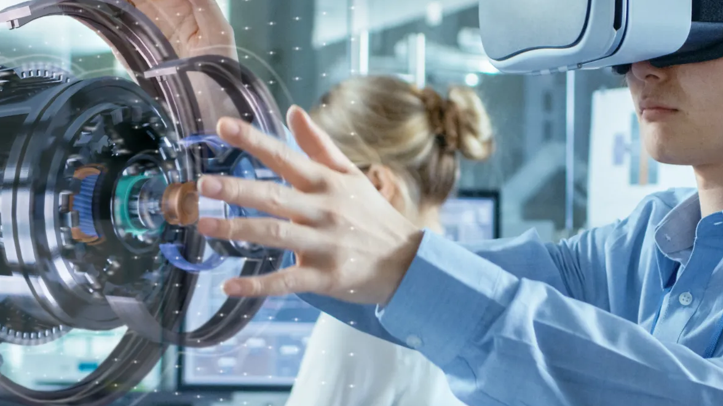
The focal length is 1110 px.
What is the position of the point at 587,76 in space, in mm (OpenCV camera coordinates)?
(635, -357, 3092)

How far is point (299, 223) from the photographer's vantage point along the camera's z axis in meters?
0.55

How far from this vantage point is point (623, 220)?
103 centimetres

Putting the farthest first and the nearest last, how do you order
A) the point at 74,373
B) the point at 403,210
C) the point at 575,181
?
the point at 575,181 → the point at 403,210 → the point at 74,373

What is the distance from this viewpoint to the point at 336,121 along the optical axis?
1259mm

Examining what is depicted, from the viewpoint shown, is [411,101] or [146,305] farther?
[411,101]

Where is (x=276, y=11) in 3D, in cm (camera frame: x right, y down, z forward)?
(-7, -16, 93)

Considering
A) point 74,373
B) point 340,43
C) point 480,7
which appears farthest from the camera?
point 340,43

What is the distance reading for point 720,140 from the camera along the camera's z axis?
2.50 feet

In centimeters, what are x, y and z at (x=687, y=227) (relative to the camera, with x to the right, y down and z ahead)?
(27, 2, 90)

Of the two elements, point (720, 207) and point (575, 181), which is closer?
point (720, 207)

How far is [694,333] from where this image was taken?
32.2 inches

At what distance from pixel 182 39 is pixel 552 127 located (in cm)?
243

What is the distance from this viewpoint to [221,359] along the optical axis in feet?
2.97

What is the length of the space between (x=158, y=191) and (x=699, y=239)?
0.42 meters

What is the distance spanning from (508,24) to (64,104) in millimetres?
291

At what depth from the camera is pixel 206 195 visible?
57cm

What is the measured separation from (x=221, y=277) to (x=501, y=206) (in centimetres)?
249

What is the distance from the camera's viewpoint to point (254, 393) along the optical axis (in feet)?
3.24

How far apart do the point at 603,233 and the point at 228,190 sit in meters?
0.57

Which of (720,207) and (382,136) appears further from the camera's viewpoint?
(382,136)

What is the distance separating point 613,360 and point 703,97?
26 cm

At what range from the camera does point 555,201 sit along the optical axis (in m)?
3.17
